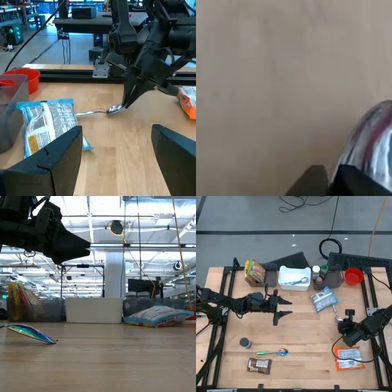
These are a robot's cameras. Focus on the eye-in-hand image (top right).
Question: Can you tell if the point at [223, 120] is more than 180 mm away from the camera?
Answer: nope

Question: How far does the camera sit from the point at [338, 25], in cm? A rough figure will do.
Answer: about 15 cm

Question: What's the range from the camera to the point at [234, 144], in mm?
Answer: about 121 mm

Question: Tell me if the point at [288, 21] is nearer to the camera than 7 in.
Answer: yep

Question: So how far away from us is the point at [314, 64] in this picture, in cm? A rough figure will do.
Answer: about 14 cm

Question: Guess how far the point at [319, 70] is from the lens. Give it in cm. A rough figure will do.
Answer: about 14 cm

